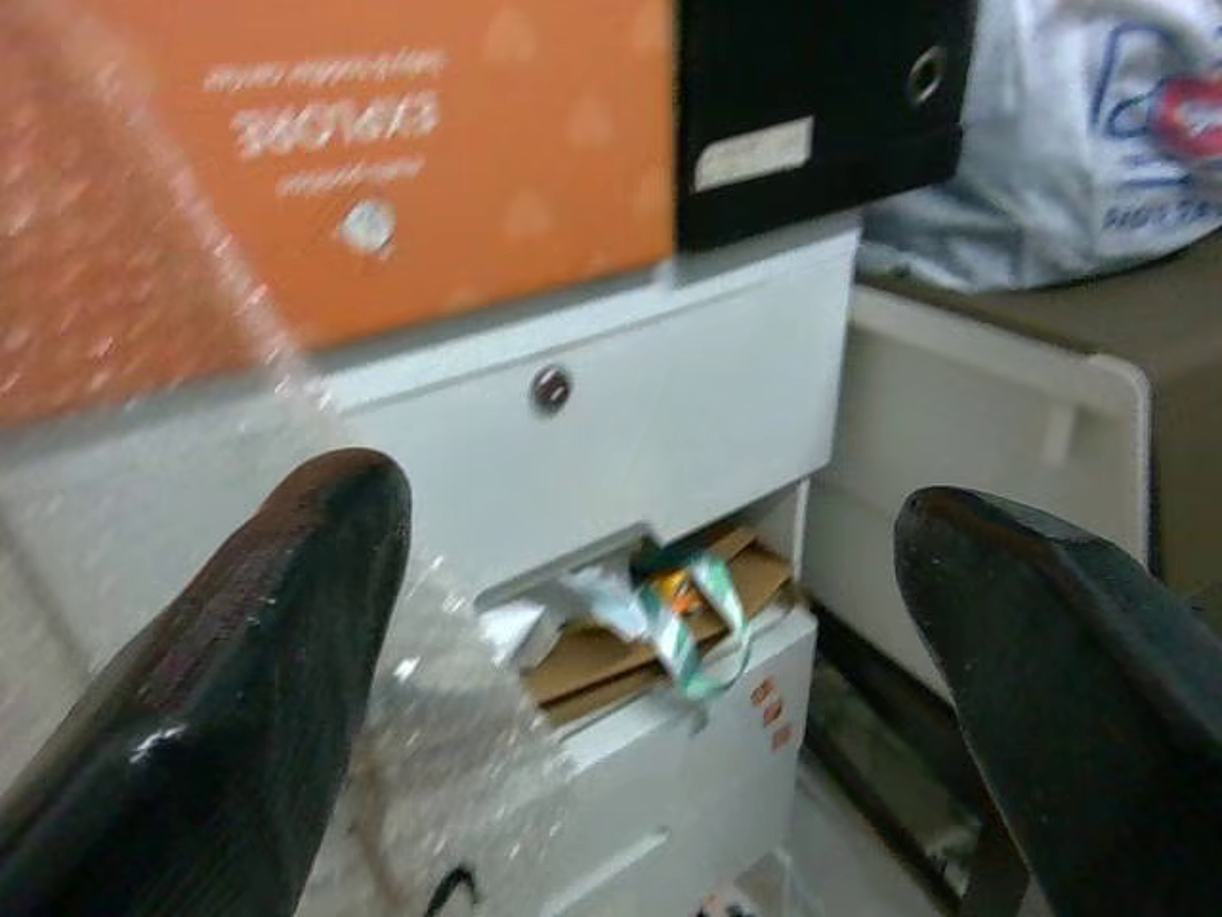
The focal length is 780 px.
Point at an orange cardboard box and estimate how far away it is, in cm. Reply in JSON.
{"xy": [409, 161], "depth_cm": 28.6}
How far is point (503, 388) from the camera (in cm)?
36.2
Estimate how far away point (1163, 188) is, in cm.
49.7
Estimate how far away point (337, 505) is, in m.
0.081
